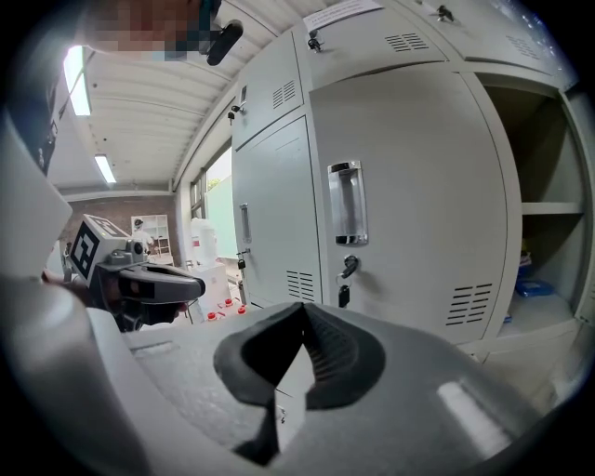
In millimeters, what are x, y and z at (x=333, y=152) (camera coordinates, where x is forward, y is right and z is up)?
(173, 49, 115)

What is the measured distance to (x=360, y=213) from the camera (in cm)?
16.6

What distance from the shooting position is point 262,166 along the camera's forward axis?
0.322m

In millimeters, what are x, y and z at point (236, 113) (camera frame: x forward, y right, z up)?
(390, -221, 441)

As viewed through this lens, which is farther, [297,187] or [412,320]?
[297,187]

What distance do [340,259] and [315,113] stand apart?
0.734ft

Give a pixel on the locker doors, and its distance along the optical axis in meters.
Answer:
[409, 195], 0.139 meters

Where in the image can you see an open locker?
[548, 209]

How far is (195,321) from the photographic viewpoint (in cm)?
160.5

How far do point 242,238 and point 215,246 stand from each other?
127.7 centimetres

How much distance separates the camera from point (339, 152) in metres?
0.169

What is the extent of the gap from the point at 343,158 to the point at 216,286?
1.664 m

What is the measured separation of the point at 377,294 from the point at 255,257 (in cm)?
30.5

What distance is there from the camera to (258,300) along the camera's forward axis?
1.273ft

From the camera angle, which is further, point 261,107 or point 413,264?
point 261,107

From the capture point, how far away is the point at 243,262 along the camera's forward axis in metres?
0.367

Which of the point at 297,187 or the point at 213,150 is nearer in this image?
the point at 297,187

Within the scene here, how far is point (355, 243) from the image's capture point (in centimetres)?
17.2

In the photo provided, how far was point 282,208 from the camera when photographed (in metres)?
0.295
